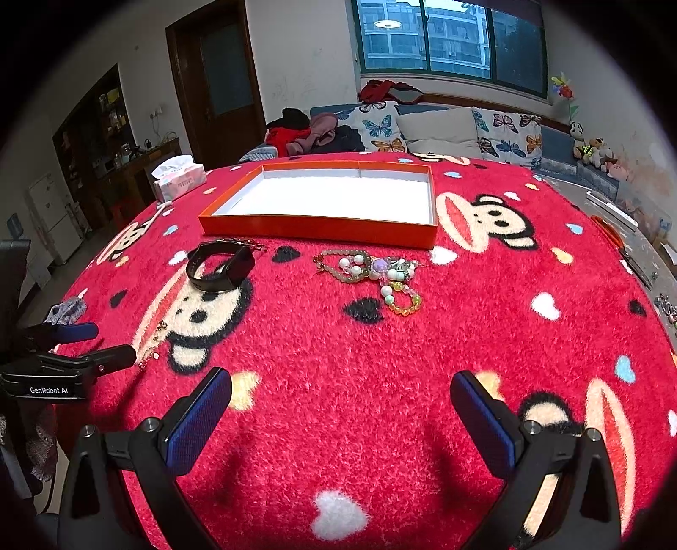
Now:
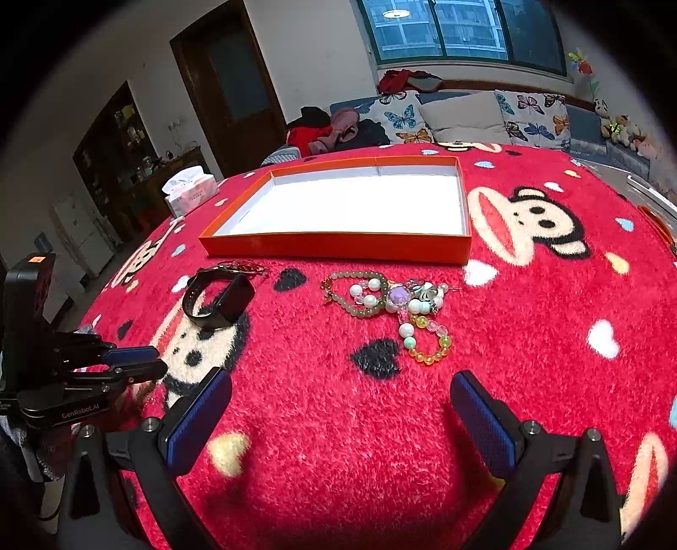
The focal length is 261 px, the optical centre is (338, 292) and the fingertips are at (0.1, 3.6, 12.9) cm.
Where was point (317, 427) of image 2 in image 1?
[320, 360]
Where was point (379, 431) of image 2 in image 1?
[371, 360]
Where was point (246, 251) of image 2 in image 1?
[243, 231]
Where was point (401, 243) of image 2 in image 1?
[382, 228]
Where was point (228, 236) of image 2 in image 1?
[228, 216]
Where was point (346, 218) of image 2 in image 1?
[332, 209]
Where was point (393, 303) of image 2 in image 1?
[375, 271]
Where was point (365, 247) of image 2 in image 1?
[351, 230]
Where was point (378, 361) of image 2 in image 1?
[366, 312]
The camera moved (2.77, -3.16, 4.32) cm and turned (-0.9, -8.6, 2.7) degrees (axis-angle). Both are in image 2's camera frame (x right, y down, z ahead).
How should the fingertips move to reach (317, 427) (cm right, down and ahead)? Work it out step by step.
Match in image 1: (320, 360)
Lens distortion: too large to triangulate
Estimated depth ≈ 13.1 cm
Right of the camera ≈ -1.2 cm
Down from the camera ≈ 7.5 cm
Offset = (right, down, depth) - fingertips = (-1.2, 7.5, 13.1) - (0.1, 3.6, 12.9) = (-1.3, 3.9, 0.2) cm
If I closed now, would that point be between the fingertips? no
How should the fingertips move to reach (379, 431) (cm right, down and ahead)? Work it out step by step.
Match in image 1: (371, 360)
Lens distortion: too large to triangulate
Estimated depth ≈ 12.1 cm
Right of the camera ≈ 2.1 cm
Down from the camera ≈ 7.3 cm
Offset = (right, down, depth) - fingertips = (2.1, 7.3, 12.1) - (0.1, 3.6, 12.9) = (2.0, 3.7, -0.8) cm
If I closed now, would that point be between the fingertips? no
